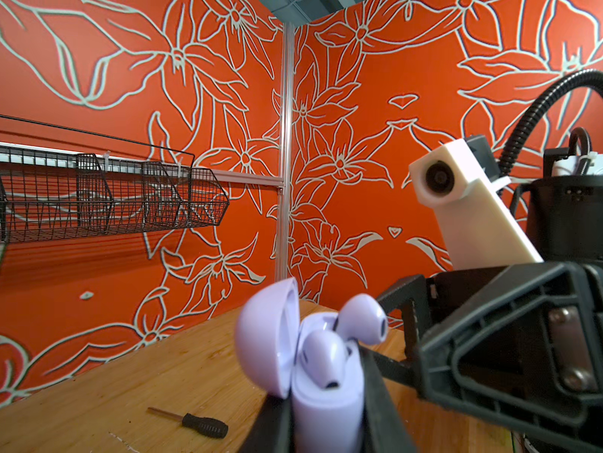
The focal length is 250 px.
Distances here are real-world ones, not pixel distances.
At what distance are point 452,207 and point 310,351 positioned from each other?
129mm

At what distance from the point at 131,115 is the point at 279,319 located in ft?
2.22

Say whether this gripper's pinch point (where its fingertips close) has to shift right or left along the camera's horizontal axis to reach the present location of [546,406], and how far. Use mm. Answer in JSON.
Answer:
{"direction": "right", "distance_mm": 86}

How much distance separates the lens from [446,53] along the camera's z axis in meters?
0.64

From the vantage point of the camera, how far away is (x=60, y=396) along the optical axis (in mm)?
492

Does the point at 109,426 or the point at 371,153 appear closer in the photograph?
the point at 109,426

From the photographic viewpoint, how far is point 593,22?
1.552 ft

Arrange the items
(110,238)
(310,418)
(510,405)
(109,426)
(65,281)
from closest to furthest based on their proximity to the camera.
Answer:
(310,418) < (510,405) < (109,426) < (65,281) < (110,238)

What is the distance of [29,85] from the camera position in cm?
46.8

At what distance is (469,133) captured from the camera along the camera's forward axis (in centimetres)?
62.8

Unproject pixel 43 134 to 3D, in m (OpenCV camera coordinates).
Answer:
(-0.449, -0.152, 0.486)

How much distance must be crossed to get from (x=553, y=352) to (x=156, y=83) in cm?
76.9

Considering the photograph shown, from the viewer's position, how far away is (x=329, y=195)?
899 mm

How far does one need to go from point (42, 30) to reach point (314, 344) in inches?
27.17

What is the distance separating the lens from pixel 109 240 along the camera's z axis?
0.59 meters

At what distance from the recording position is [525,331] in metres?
0.10

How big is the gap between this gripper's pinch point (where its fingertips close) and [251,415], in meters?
0.43

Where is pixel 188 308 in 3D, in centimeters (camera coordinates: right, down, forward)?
(-31.2, 21.2, 75.3)

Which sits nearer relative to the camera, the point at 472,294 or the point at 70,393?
the point at 472,294

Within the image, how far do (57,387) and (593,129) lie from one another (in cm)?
117.8

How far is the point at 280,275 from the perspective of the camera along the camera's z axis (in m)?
1.03

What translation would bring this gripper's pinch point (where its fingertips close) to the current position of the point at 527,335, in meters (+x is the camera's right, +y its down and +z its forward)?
(0.087, -0.005, 0.004)

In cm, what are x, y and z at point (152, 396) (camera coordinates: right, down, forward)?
(-26.0, 28.0, 48.6)

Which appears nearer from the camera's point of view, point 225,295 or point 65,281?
point 65,281

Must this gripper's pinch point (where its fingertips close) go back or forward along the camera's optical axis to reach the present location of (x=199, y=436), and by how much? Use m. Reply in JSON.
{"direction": "forward", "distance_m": 0.310}

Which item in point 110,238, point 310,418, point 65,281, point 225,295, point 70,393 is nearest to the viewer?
point 310,418

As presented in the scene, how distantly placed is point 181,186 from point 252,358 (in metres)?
0.68
